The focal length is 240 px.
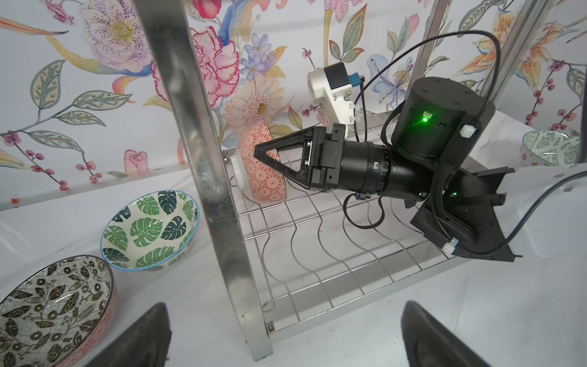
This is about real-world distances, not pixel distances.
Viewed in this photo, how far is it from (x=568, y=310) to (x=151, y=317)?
0.431m

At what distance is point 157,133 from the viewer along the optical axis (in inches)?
18.33

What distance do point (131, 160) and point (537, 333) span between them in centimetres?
66.7

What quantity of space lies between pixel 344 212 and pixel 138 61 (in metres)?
0.413

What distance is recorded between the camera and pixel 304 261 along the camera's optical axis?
13.02 inches

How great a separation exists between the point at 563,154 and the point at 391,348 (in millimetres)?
465

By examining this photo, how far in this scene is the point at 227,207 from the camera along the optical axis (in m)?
0.151

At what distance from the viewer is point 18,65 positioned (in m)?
0.340

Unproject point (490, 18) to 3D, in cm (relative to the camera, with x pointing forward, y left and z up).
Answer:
(56.5, -46.0, 36.1)

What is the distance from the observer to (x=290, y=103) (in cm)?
52.9

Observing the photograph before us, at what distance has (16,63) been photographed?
13.28 inches

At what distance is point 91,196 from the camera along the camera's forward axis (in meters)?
0.428

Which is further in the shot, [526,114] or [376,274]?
[526,114]

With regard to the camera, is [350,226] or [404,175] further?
[350,226]

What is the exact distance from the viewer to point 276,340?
0.264 meters

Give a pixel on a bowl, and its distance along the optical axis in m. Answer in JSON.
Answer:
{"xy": [266, 184], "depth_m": 0.302}

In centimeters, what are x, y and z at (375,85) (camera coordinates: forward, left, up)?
(58.3, -19.9, 22.3)

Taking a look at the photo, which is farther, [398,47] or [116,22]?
[398,47]
